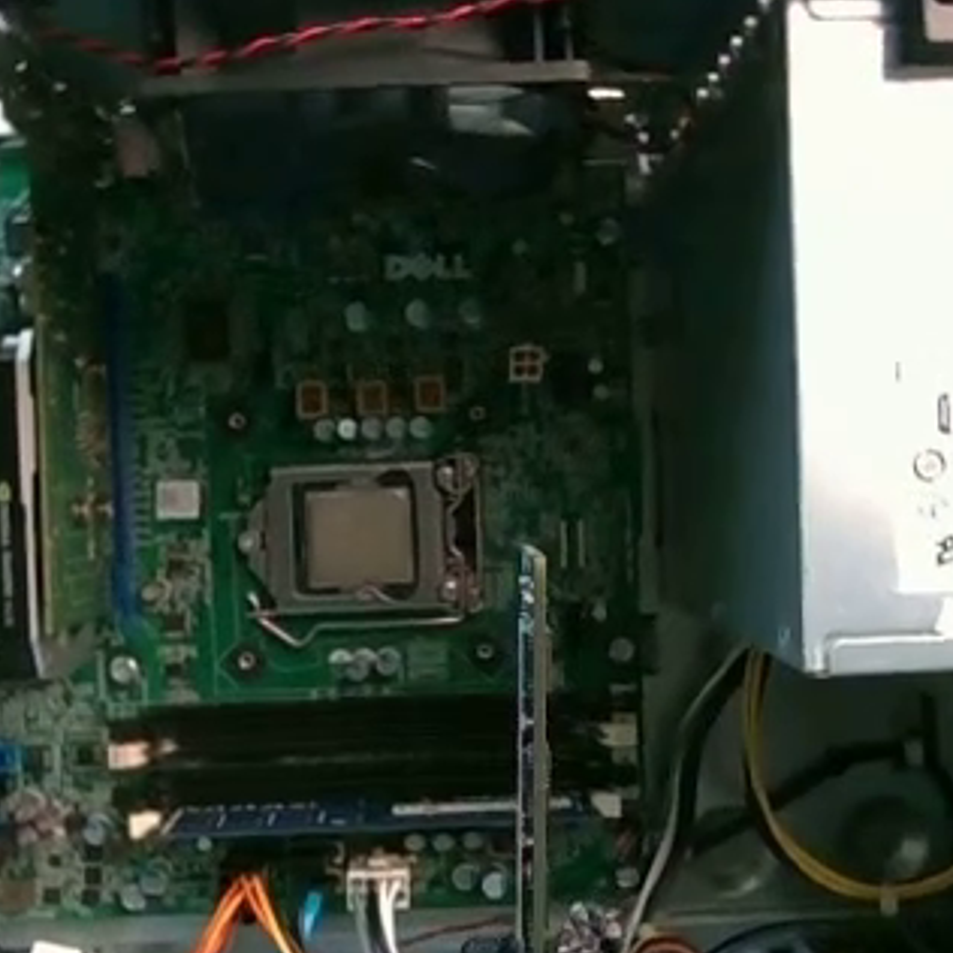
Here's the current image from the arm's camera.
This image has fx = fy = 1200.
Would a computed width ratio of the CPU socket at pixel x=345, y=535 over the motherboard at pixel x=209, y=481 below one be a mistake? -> No
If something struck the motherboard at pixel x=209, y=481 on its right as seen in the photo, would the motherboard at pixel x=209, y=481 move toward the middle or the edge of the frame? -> The edge
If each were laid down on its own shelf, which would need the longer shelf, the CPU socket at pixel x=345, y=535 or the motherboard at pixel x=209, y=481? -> The motherboard
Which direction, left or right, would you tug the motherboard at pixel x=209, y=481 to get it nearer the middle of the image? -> Right
